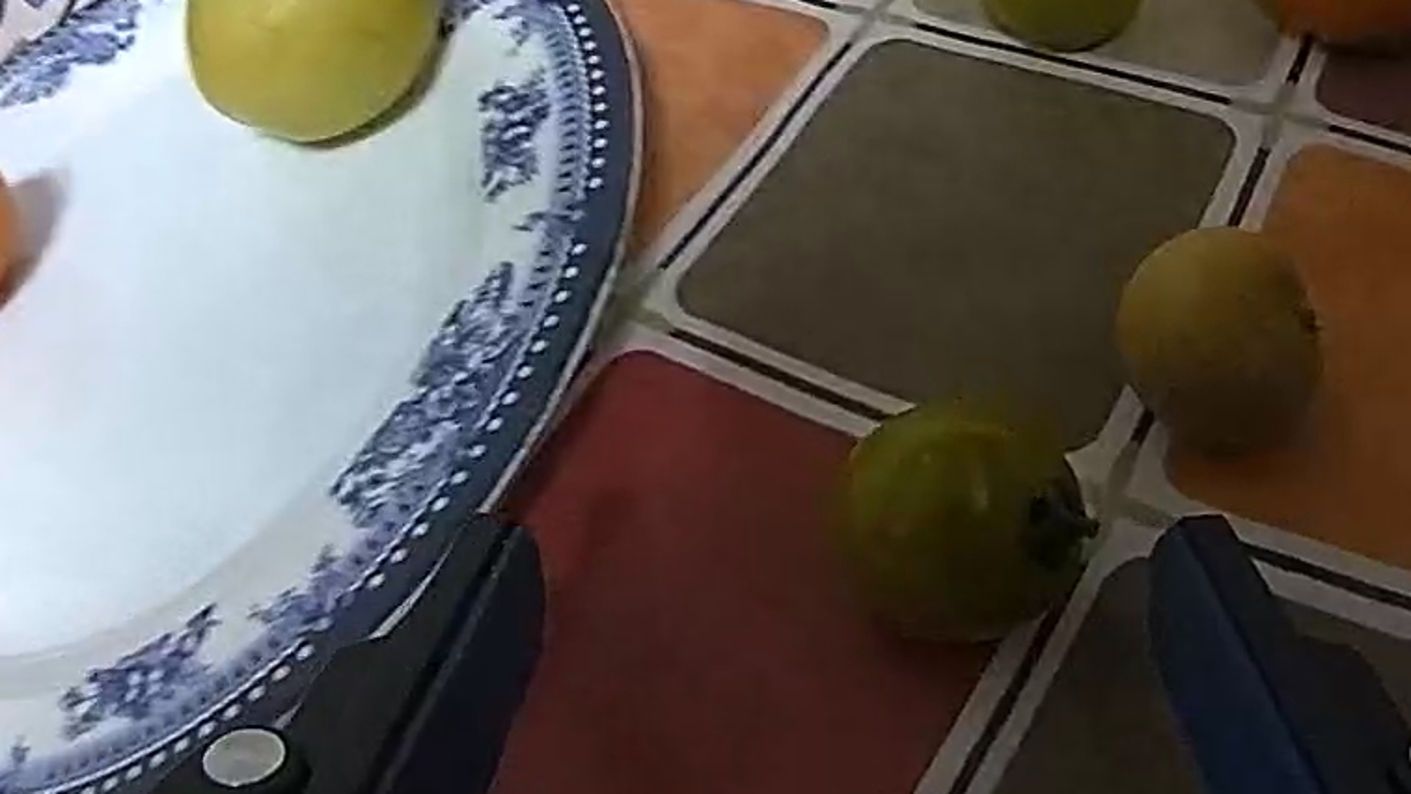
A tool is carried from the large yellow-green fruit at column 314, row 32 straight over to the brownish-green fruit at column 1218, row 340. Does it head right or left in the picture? right
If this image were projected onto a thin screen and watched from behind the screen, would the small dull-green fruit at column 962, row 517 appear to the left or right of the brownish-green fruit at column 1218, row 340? right
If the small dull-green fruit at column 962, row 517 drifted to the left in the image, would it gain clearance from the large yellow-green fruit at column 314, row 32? no
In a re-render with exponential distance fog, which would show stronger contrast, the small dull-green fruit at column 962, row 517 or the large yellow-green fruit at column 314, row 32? the small dull-green fruit
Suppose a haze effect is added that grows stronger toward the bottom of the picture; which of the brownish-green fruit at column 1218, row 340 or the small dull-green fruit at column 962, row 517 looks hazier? the small dull-green fruit
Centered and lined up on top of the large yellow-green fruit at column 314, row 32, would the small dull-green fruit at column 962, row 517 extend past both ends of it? no
